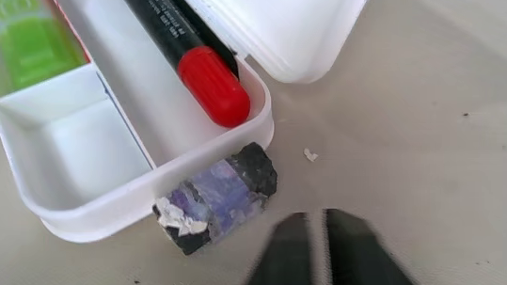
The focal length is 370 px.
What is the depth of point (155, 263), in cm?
11.2
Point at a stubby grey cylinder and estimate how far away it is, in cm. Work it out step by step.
Position in the image: (215, 198)
Endpoints: (167, 234), (271, 163)
Span in the image = sqrt((271 - 167)**2 + (234 - 163)**2) = 126 px
Actual span ~ 3.7 cm
Distance = focal length * actual span / span in the image = 370 * 3.7 / 126 = 10.9 cm
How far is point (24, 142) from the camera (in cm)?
13.1
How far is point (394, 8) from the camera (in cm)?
17.8
